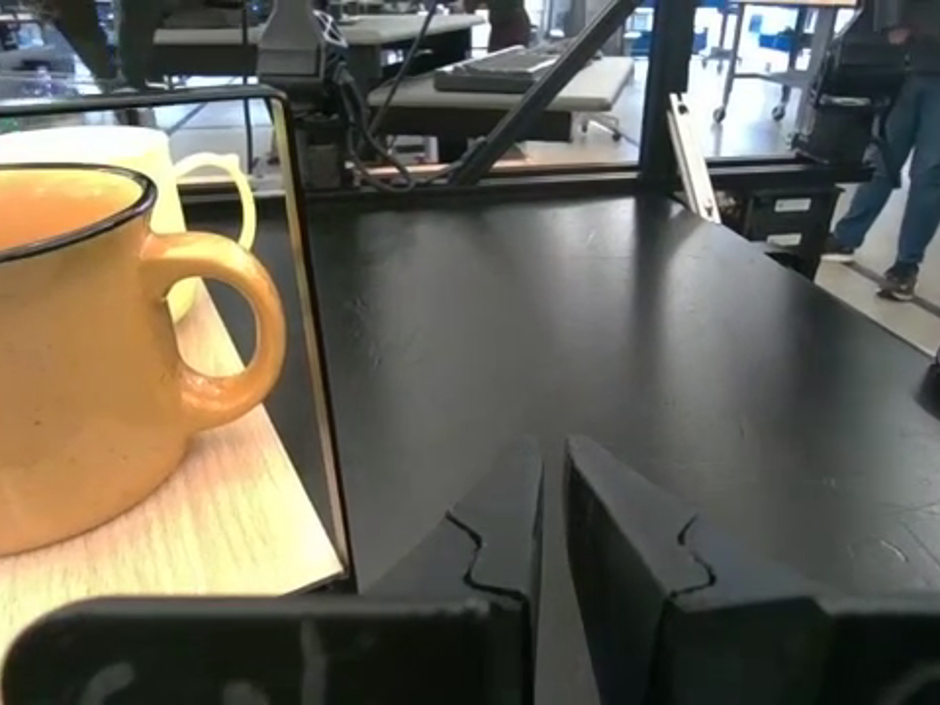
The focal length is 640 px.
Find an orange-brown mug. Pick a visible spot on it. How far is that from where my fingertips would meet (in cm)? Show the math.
Where the fingertips would meet: at (553, 469), depth ≈ 11.0 cm
Orange-brown mug: at (40, 404), depth ≈ 17.8 cm
Forward = object depth − fingertip depth = 17.8 − 11.0 = 6.8 cm
Right of the fingertips ≈ -13.9 cm
Down from the fingertips ≈ -0.6 cm
Distance = √(forward² + right² + down²) = √(6.8² + (-13.9)² + (-0.6)²) = 15.5 cm
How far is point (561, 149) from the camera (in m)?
0.840
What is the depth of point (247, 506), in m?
0.217
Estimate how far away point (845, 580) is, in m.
0.242
